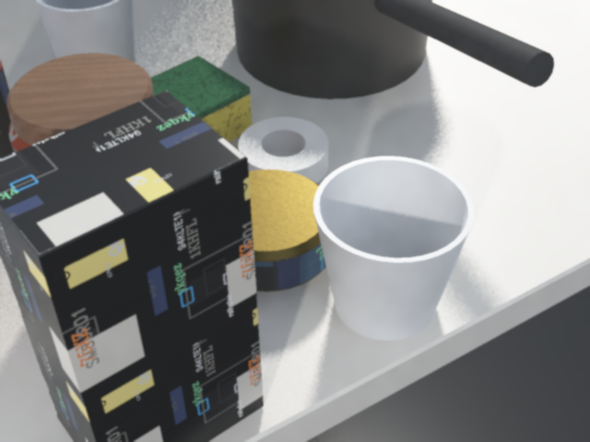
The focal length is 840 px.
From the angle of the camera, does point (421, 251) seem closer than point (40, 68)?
No

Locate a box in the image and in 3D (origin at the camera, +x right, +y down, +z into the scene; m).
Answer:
[136,274], at (-0.063, 0.022, 0.334)

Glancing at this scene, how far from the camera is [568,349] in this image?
5.240ft

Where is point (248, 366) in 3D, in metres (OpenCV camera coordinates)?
(-0.024, 0.073, 0.423)

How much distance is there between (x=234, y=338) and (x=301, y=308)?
0.363 ft

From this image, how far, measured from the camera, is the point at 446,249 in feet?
1.42

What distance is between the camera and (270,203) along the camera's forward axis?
52.6 cm

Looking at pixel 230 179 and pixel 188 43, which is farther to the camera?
pixel 188 43

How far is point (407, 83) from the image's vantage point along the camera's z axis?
0.69m

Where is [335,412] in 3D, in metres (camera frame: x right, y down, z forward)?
(0.023, 0.108, 0.470)

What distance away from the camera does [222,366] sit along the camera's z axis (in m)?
0.41

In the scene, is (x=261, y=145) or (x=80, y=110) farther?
(x=261, y=145)

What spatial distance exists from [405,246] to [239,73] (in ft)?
0.85

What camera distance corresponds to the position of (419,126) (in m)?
0.64

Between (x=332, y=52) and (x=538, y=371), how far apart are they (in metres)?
1.09

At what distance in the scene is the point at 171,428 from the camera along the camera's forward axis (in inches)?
16.14

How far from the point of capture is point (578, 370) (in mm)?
1560

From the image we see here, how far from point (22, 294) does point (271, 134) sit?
0.927 feet
